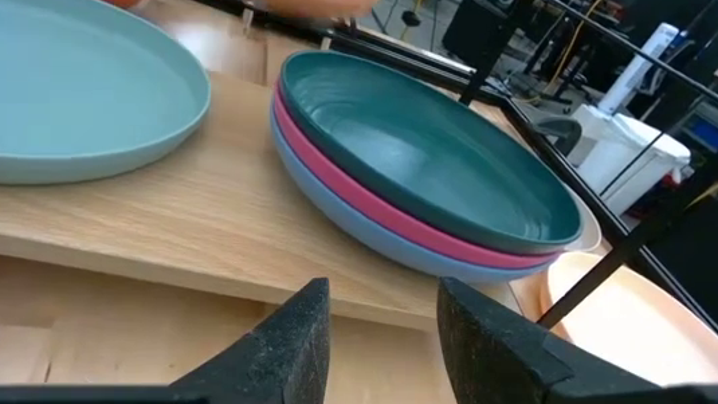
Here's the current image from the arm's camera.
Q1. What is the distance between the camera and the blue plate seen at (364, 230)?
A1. 20.1 cm

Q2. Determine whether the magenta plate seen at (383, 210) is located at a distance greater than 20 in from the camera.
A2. no

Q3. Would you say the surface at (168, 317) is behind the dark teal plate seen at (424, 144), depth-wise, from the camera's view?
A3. no

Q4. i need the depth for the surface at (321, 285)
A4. 9.9 cm

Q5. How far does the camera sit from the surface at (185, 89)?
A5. 27.7 cm

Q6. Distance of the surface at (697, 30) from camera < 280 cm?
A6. no

